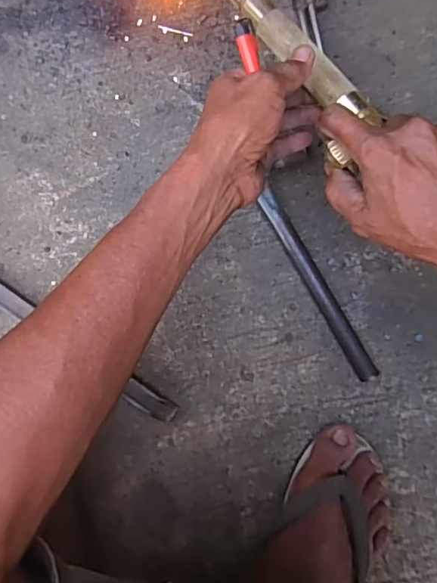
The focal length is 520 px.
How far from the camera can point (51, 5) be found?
21.87 inches

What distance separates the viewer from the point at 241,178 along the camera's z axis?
340 millimetres

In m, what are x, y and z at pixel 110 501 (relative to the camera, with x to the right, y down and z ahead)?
(-0.116, 0.212, 0.570)

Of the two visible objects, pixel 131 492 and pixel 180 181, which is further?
pixel 131 492

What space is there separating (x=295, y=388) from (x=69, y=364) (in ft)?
1.131

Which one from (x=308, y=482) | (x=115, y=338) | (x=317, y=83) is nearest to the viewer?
(x=115, y=338)

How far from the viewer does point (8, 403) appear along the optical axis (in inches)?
10.55

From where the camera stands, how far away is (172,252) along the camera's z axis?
319mm

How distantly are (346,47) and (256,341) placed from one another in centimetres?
34.5

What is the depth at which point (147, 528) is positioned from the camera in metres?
0.576

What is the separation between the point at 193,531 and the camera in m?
0.578

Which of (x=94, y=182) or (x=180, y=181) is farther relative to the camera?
(x=94, y=182)

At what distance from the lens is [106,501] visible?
57.0 cm

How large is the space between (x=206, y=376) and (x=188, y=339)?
0.043 metres

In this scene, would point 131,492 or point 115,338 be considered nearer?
point 115,338

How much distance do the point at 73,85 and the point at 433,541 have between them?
611 millimetres

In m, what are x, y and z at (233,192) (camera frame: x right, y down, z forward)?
(0.009, -0.067, 0.340)

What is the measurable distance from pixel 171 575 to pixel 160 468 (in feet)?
0.337

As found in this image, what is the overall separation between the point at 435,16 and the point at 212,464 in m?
0.549

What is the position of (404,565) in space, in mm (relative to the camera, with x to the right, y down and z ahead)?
(179, 265, 589)

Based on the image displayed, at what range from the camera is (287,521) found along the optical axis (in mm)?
533

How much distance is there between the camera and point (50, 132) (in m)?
0.563

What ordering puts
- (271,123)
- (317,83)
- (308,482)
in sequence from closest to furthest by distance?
(271,123) → (317,83) → (308,482)
